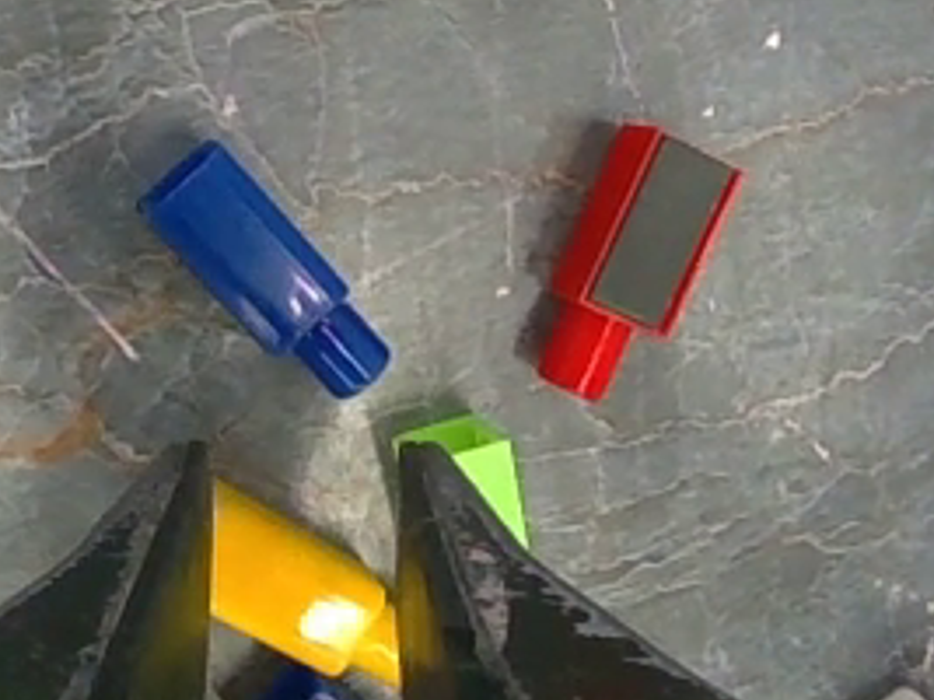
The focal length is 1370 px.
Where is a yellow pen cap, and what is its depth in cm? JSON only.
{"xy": [288, 589], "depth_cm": 16.1}
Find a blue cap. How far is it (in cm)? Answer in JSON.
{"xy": [211, 211], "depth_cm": 15.1}
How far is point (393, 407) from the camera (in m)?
0.17
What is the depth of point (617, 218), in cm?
16.3
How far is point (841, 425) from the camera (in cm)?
18.8
